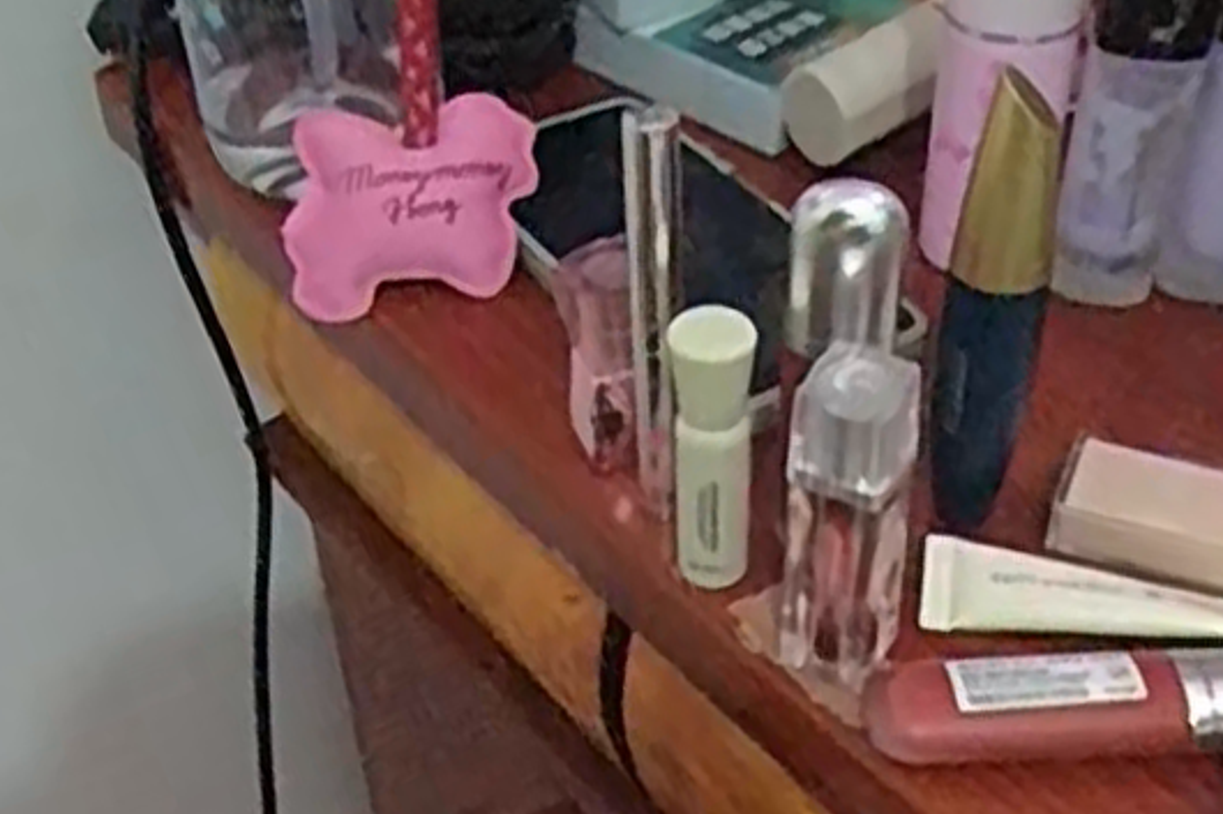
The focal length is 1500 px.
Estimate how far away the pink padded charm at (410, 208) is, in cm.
46.4
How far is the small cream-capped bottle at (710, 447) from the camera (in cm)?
34.3
